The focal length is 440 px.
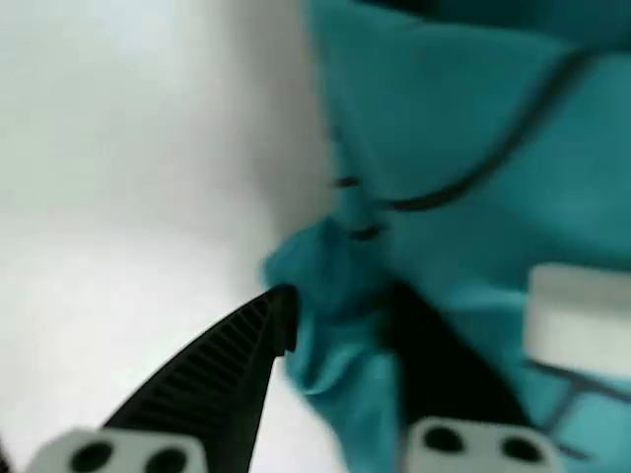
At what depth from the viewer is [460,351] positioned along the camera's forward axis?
10.1cm

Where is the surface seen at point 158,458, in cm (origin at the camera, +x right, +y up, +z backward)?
(-2.5, -3.6, -7.1)

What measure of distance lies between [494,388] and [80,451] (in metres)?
0.075

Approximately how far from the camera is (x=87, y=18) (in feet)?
0.418

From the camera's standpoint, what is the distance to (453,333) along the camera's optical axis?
0.107 m

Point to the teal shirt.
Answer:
(473, 118)

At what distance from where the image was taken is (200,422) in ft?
0.275

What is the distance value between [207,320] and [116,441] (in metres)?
0.087

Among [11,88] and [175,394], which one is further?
[11,88]

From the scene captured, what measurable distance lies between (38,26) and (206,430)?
122 mm

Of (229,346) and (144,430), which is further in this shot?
(229,346)

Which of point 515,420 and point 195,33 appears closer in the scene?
point 515,420

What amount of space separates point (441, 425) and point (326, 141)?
0.300 ft

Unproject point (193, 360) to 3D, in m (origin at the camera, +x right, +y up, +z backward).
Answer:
(-0.027, -0.027, -0.098)

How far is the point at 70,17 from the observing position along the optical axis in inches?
5.01

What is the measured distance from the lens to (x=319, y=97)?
0.446 ft

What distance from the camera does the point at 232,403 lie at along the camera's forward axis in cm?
8.9

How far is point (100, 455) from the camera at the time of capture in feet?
0.237
